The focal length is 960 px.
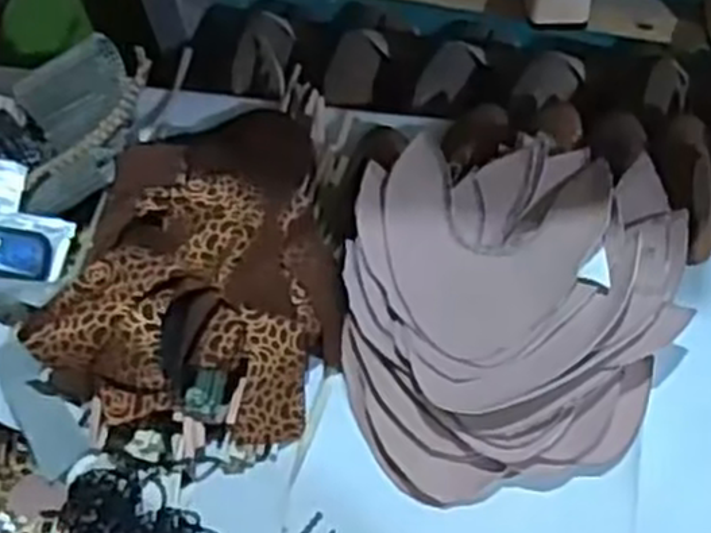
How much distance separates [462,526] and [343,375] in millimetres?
139

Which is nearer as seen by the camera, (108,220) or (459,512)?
(459,512)

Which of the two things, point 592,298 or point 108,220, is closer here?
point 592,298

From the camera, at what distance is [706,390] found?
2.177ft

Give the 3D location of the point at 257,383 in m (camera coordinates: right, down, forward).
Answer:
(-0.065, 0.080, 0.651)

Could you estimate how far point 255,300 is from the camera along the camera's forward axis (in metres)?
0.653

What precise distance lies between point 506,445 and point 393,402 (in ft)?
0.280

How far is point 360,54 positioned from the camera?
92.7 centimetres

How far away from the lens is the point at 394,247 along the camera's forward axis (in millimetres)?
688

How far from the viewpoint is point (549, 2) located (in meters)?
0.689

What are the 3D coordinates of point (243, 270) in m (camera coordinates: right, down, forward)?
(-0.074, 0.004, 0.658)

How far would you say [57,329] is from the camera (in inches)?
25.35

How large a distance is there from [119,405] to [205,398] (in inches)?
2.26

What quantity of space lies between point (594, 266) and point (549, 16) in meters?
0.187

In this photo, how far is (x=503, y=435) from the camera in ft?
2.059

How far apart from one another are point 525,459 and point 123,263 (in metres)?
0.301

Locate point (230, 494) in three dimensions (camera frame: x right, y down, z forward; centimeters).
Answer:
(-8.5, 15.7, 65.5)

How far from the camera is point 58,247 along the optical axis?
73.3 cm

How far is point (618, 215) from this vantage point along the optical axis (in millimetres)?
663

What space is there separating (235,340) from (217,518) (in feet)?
0.396
